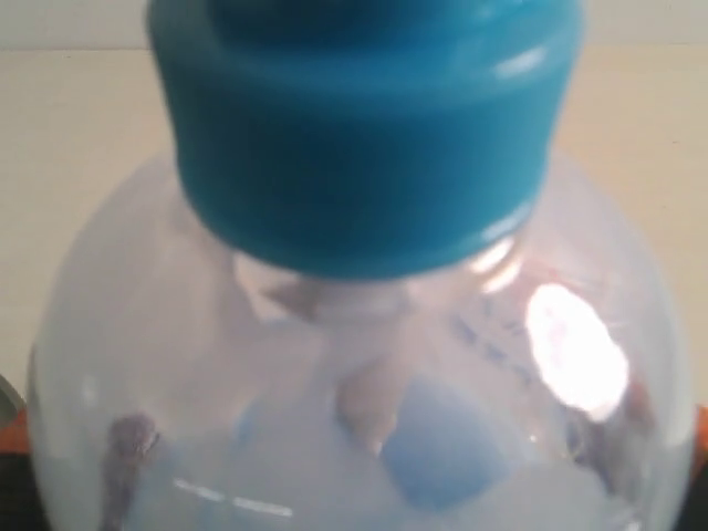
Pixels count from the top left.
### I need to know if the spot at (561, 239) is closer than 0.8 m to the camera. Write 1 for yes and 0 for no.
1

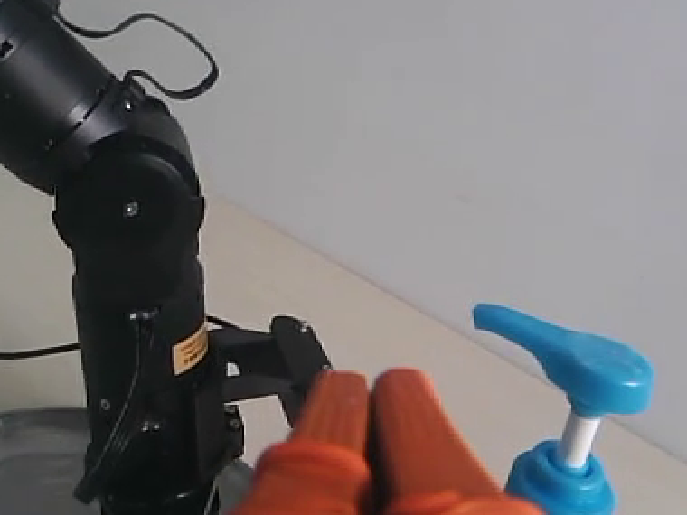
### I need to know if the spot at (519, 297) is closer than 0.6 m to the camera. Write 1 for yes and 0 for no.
0

